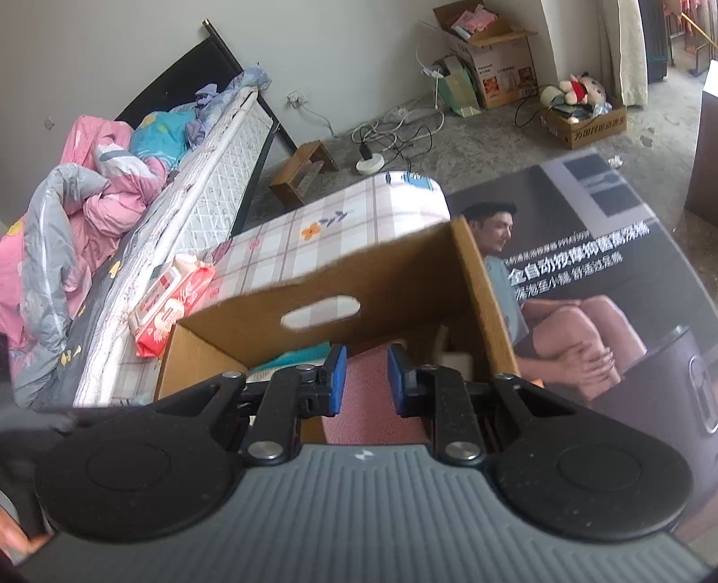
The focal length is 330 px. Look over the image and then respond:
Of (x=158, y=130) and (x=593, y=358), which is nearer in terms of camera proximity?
(x=593, y=358)

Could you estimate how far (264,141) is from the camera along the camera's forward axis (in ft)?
4.841

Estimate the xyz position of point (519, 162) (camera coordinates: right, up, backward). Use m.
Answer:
(0.545, 0.397, -1.060)

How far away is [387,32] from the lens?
135.5 cm

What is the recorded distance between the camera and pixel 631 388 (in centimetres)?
23.0

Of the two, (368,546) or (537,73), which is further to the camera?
(537,73)

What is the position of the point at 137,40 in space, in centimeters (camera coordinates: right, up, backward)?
(-126.8, 129.9, -118.4)

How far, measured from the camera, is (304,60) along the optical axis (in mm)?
1457

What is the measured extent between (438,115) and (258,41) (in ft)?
3.270

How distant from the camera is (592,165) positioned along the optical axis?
399 mm

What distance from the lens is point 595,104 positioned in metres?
0.900

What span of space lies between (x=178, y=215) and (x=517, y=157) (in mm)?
1127

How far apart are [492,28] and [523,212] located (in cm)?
116.7

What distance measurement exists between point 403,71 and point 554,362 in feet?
5.531

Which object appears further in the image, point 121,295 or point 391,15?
point 391,15

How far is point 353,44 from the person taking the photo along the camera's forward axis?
1404mm

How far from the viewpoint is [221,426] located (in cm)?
6.6

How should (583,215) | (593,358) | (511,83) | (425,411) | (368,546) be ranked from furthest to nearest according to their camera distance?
(511,83) > (583,215) > (593,358) > (425,411) > (368,546)

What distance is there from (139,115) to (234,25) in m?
0.765

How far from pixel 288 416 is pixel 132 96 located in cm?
224.2

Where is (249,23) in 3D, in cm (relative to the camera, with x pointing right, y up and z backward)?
(-58.7, 126.0, -126.2)

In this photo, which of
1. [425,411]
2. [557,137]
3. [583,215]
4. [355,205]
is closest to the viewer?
[425,411]

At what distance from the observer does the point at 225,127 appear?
1137 millimetres
